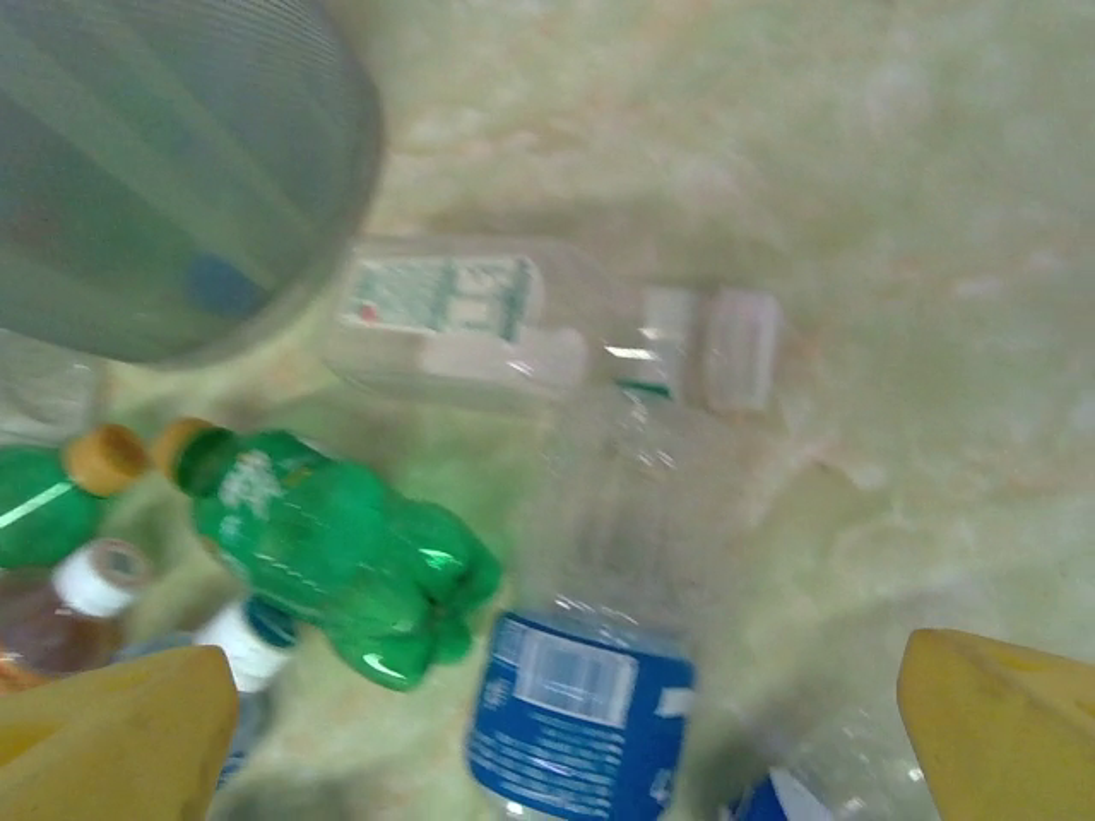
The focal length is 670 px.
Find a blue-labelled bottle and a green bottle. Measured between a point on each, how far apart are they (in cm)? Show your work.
Blue-labelled bottle: pixel (582, 686), depth ≈ 17.7 cm
Green bottle: pixel (334, 548), depth ≈ 21.9 cm
Gap in the image plane ≈ 8.5 cm
Depth gap = 21.9 − 17.7 = 4.2 cm
Straight-line distance = √(gap in the image plane² + depth gap²) = √(8.5² + 4.2²) = 9.5 cm
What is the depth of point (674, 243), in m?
0.275
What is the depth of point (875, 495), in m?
0.224
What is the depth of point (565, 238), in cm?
29.3
